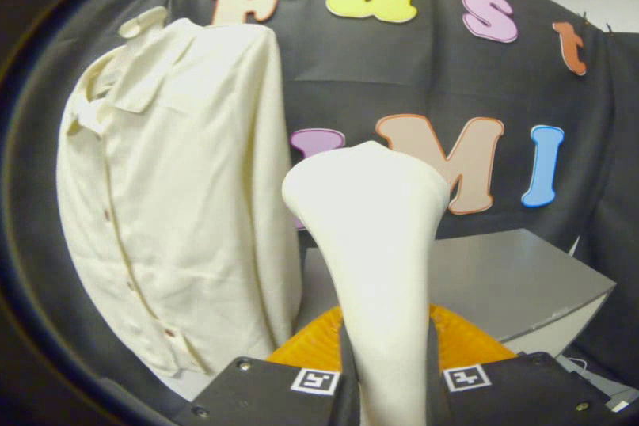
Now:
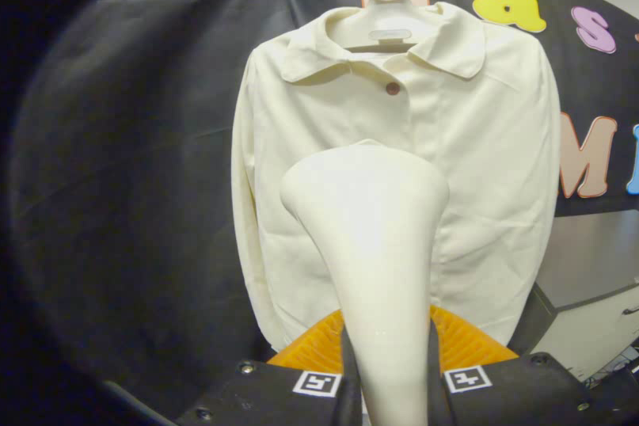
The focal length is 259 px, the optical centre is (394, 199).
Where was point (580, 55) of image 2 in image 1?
[459, 45]
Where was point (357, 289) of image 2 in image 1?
moved
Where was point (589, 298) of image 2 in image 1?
hidden
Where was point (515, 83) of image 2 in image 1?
[182, 103]
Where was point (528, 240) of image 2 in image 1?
[223, 299]
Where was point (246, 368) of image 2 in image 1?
on the gripper
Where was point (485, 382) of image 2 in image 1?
on the gripper
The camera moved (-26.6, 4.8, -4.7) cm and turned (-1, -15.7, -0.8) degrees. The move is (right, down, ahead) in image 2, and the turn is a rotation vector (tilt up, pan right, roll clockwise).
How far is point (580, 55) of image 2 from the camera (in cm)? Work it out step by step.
In image 1: (459, 45)
Lens distortion: too large to triangulate
Depth ~ 53.0 cm
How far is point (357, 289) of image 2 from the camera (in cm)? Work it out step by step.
In image 1: it moved, so can't triangulate
Depth ~ 10.5 cm
